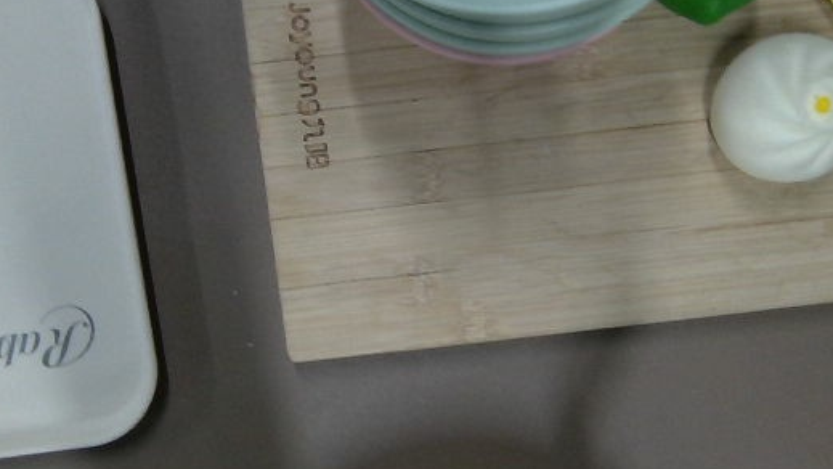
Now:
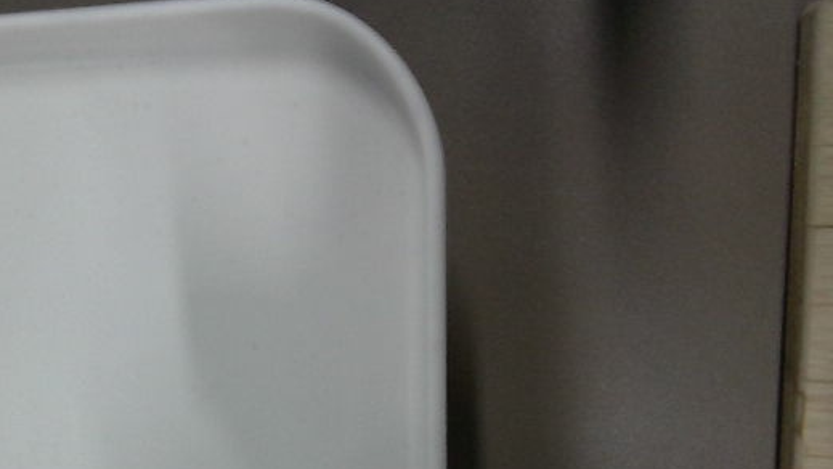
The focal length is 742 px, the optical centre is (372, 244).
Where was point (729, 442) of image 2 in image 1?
[229, 131]
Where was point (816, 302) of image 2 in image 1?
[247, 8]
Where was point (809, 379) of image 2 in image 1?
[253, 62]
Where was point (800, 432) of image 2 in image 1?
[254, 101]
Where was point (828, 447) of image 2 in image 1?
[273, 108]
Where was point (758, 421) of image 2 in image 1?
[245, 112]
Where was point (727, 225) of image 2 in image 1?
out of view
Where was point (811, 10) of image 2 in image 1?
out of view
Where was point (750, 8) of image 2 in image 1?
out of view
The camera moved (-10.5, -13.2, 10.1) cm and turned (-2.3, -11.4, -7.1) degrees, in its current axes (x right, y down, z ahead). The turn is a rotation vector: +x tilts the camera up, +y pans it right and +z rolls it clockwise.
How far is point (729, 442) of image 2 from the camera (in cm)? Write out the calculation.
Match in image 1: (229, 131)
Lens distortion: small
Corrected for the turn = (229, 131) rotated by (2.3, 11.4, 7.1) degrees = (394, 95)
Disparity in y = 95 - 442 = -347 px
Pixels from centre = 95 - 244 = -149 px
Depth = (focal length * move down - pixels from centre * move ahead) / disparity = (742 * (-13.2) - (-149) * 10.1) / (-347) = (-9794.4 - (-1504.9)) / (-347) = -8289.5 / (-347) = 23.9 cm
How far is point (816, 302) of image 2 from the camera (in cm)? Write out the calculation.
Match in image 1: (247, 8)
Lens distortion: small
Corrected for the turn = (247, 8) rotated by (2.3, 11.4, 7.1) degrees = (427, -27)
Disparity in x = 427 - 816 = -389 px
Pixels from centre = 427 - 372 = 55 px
Depth = (focal length * move right - pixels from centre * move ahead) / disparity = (742 * (-10.5) - 55 * 10.1) / (-389) = (-7791 - 555.5) / (-389) = -8346.5 / (-389) = 21.5 cm
